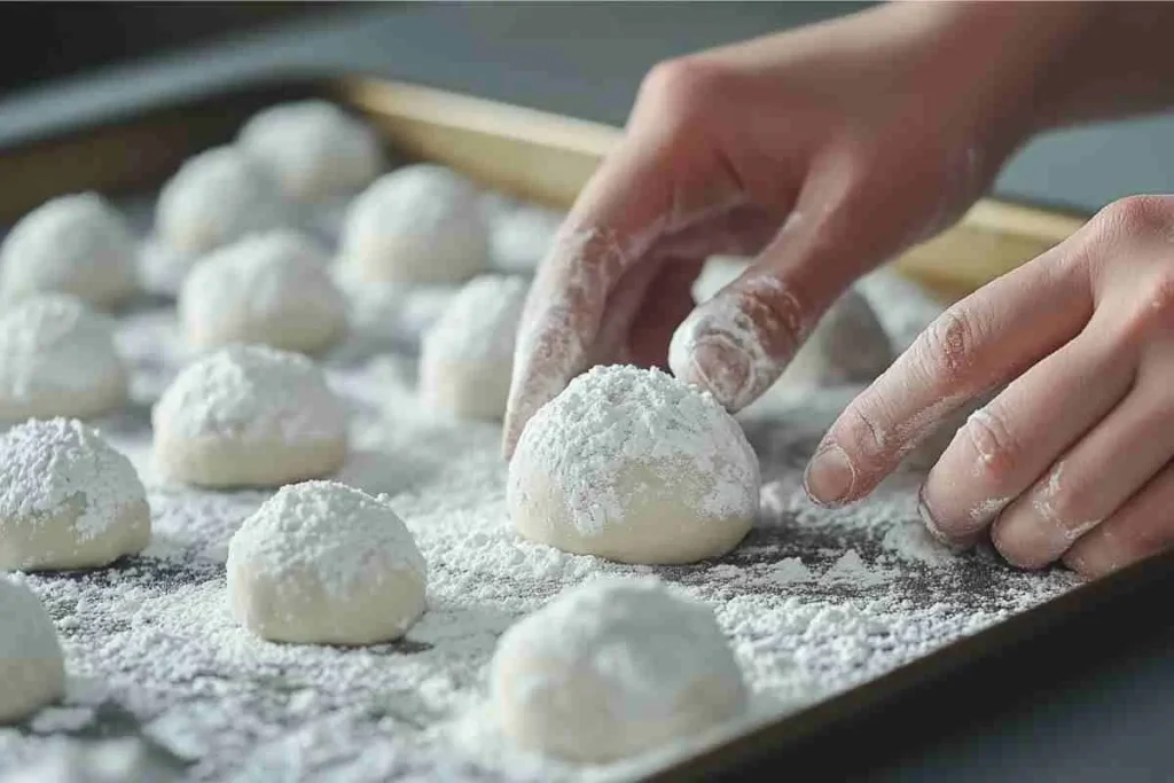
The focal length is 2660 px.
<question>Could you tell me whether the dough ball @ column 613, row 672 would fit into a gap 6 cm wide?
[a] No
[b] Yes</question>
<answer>b</answer>
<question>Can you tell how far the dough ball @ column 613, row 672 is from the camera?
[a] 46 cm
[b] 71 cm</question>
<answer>a</answer>
